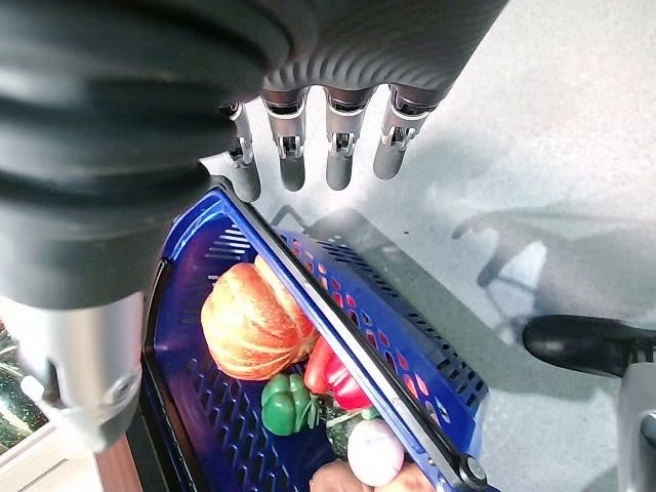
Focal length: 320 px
Could you check which is nearer to the camera, the surface at (316, 347) or the surface at (373, 201)? Answer in JSON.
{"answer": "surface at (316, 347)"}
What's the depth to the surface at (355, 91) in millimeters? Answer in JSON.
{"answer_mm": 121}
Guess how far the surface at (193, 258) is from the lens. Report lengths in millimeters. Answer in JSON.
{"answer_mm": 461}
Estimate the distance between the camera and the surface at (119, 474). Report lengths in millimeters. Answer in JSON.
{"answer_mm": 345}
